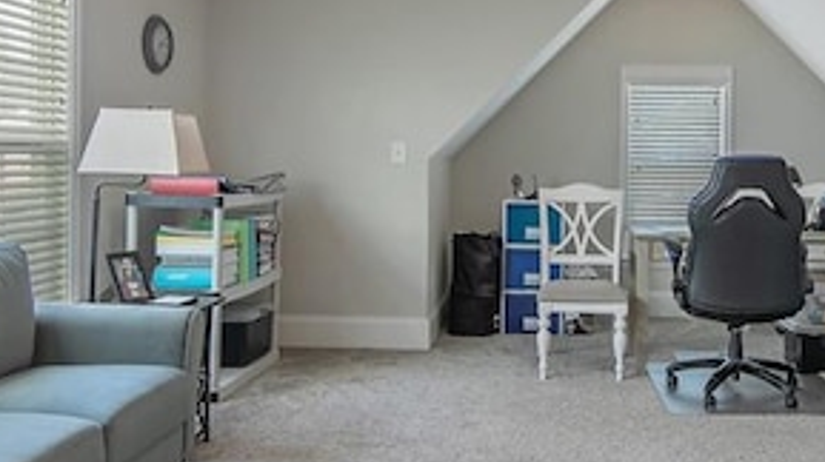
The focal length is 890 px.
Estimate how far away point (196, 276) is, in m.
3.984
